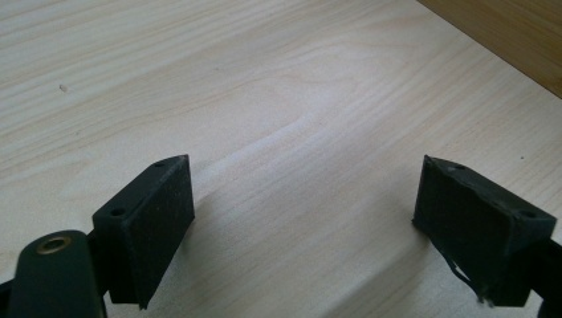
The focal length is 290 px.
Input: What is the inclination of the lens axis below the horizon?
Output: 63°.
